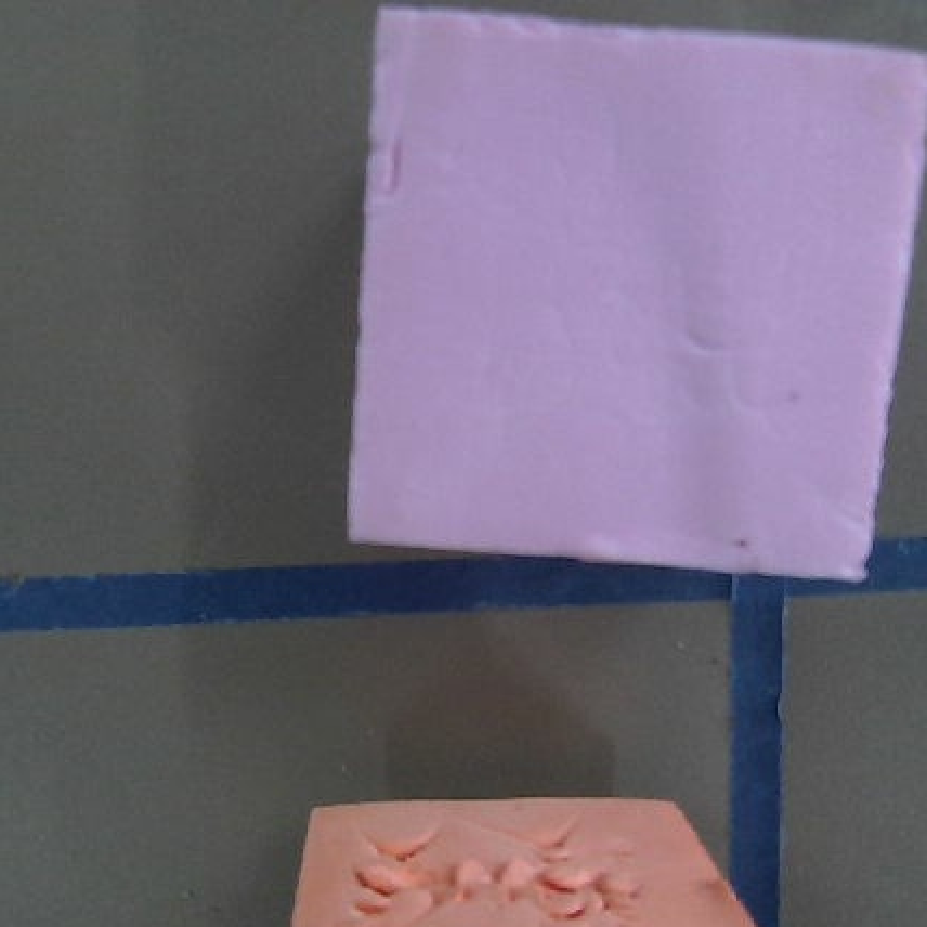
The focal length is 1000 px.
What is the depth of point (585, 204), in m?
0.11
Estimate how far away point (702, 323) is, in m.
0.11
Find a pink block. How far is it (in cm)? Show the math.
Location: (642, 232)
Edges: (363, 273), (902, 316)
Apparent span = sqrt((902 - 363)^2 + (316 - 273)^2) = 541 px
Physical span: about 6.2 cm
Distance = focal length * physical span / apparent span = 1000 * 6.2 / 541 = 11.5 cm
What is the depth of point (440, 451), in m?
0.12
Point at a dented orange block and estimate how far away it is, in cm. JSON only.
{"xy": [525, 919], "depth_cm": 12.9}
